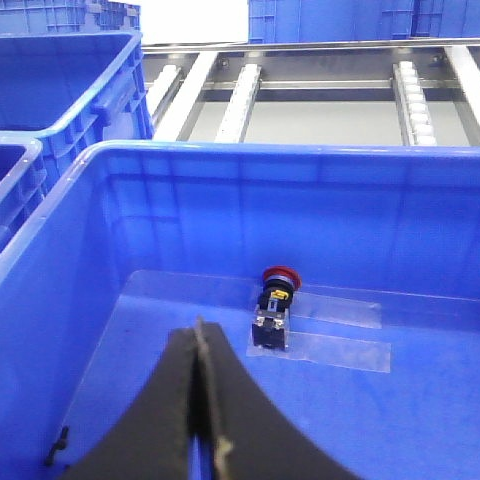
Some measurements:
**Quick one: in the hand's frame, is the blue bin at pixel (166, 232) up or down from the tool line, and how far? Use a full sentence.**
The up/down offset of the blue bin at pixel (166, 232) from the tool axis, in the gripper's own frame, is 4.4 in down.

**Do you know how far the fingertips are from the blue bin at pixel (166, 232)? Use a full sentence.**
The gap from the gripper tips to the blue bin at pixel (166, 232) is around 15.5 in.

